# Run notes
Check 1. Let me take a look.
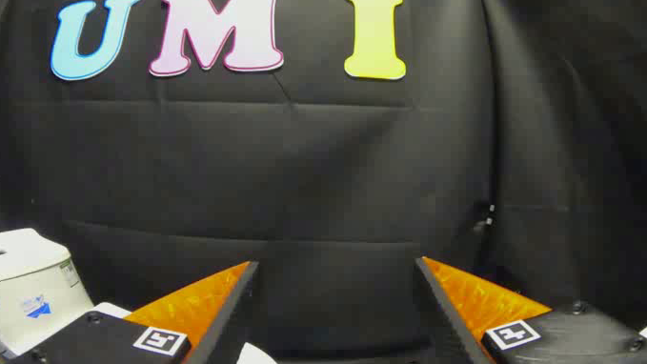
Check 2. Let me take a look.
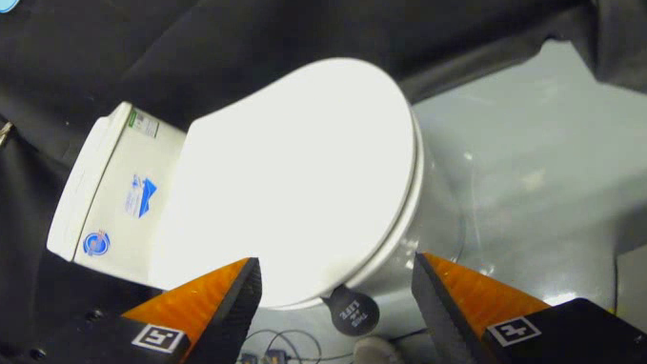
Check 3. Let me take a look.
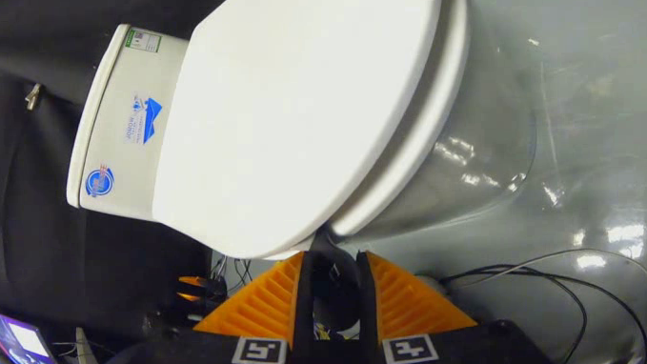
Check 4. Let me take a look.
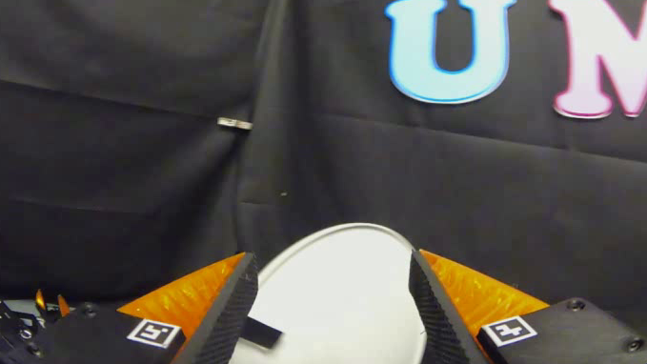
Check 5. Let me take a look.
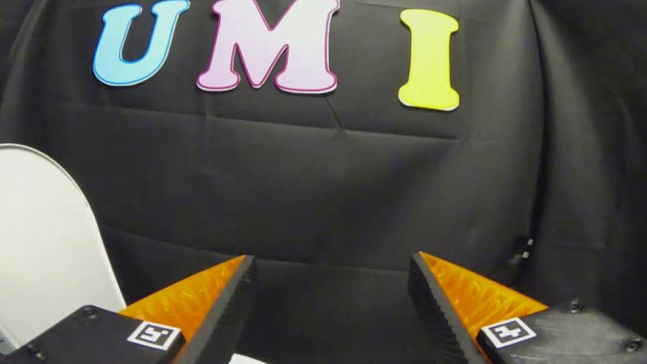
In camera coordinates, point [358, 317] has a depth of 0.719 m.
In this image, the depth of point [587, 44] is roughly 0.554 m.
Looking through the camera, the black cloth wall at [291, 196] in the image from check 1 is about 0.745 m away.
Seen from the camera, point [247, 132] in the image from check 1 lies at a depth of 0.725 m.
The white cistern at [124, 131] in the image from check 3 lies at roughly 0.407 m from the camera.
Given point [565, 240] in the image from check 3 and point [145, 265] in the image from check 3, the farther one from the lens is point [145, 265] in the image from check 3.
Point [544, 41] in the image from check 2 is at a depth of 0.479 m.
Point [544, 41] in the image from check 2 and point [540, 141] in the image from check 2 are 0.284 m apart.
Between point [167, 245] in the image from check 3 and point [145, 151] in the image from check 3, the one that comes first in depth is point [145, 151] in the image from check 3.
